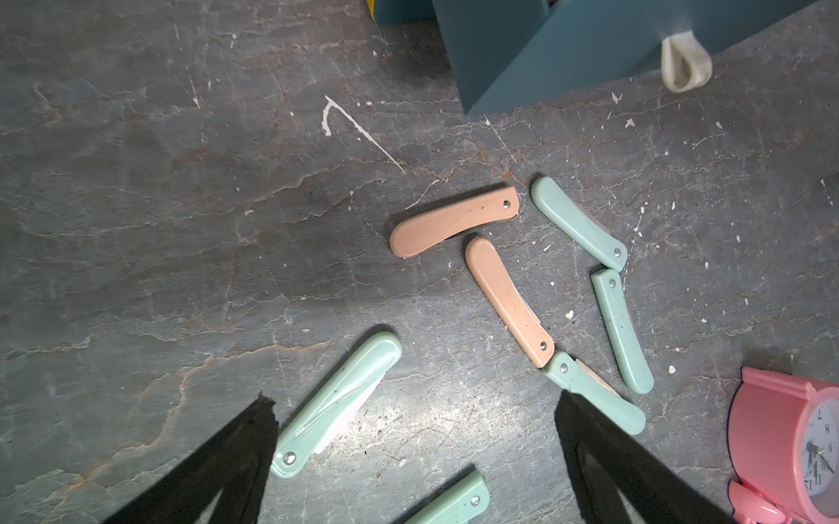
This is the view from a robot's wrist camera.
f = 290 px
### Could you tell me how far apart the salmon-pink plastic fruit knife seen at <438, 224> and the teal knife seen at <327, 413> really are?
13 centimetres

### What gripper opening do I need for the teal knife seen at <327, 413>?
3 centimetres

